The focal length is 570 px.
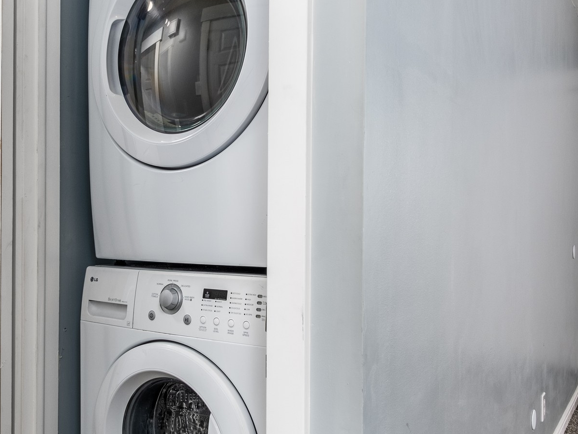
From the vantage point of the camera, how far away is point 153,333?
1270 mm

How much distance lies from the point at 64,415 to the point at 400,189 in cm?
106

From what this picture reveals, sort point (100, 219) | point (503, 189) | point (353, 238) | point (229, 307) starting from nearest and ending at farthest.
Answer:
point (353, 238), point (229, 307), point (100, 219), point (503, 189)

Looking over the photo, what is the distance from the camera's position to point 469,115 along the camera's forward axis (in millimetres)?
1447

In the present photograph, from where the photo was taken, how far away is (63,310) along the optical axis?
145 cm

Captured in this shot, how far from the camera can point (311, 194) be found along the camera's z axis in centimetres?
96

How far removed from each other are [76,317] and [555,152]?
223 centimetres

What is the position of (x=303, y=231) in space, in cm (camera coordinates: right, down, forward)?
(2, 2, 95)

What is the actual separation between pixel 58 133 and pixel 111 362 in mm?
607

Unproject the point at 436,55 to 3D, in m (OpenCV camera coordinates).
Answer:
(0.30, -0.33, 1.22)

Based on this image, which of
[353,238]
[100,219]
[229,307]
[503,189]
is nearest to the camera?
[353,238]

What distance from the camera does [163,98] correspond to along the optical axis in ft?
4.39

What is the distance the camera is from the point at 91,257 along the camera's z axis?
1.55 m

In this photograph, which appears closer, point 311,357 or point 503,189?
point 311,357

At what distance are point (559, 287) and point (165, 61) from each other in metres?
2.24

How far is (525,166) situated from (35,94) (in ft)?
5.31

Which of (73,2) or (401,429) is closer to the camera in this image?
(401,429)

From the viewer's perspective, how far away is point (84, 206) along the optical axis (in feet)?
5.02

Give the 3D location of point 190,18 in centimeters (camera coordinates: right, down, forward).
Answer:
(-23, -46, 130)

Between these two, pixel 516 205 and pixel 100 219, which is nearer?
pixel 100 219

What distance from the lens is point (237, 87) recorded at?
118cm

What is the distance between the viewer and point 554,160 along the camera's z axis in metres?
2.69

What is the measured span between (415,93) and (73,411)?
3.85 feet
